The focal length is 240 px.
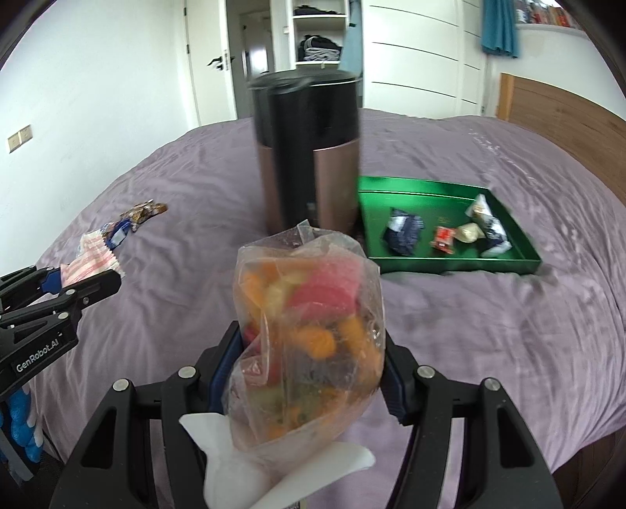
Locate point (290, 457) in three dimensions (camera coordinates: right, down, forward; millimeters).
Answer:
(-5, 58, 55)

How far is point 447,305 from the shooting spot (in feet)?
0.69

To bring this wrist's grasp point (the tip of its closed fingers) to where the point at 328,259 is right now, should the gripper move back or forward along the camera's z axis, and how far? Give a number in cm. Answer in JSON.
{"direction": "back", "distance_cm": 2.6}

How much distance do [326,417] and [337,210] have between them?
23.4 cm

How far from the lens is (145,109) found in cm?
115.9

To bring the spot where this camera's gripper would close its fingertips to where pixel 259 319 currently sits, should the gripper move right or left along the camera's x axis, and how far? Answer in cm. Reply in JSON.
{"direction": "left", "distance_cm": 2.0}

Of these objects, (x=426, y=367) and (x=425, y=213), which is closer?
(x=426, y=367)

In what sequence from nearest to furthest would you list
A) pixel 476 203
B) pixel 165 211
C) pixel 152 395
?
pixel 152 395, pixel 476 203, pixel 165 211

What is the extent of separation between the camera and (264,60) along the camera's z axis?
237.6 cm

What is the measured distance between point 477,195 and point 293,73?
0.40 metres

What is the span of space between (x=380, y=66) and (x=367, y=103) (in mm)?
267

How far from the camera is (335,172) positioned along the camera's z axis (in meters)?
0.24

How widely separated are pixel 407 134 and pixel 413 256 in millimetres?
551

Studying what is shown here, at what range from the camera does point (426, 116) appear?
1.19m

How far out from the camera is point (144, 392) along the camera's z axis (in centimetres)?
6.6

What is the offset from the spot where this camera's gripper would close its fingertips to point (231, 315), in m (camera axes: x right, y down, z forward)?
(-0.072, 0.012, 0.089)

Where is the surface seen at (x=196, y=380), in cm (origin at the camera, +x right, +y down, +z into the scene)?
(-3.9, 4.1, 7.2)

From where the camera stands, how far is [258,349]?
8.8 centimetres

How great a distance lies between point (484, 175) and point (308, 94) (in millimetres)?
467

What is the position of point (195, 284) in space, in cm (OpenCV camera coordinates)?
(-12.4, 2.3, 25.0)

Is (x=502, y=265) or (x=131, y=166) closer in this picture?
(x=502, y=265)

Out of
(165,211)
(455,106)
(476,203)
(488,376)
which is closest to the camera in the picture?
(488,376)

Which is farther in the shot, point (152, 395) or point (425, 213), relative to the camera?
point (425, 213)

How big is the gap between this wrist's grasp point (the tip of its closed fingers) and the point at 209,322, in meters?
0.13

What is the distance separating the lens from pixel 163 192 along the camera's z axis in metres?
0.44

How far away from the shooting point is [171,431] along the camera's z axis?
0.157ft

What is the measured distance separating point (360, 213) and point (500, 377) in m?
0.27
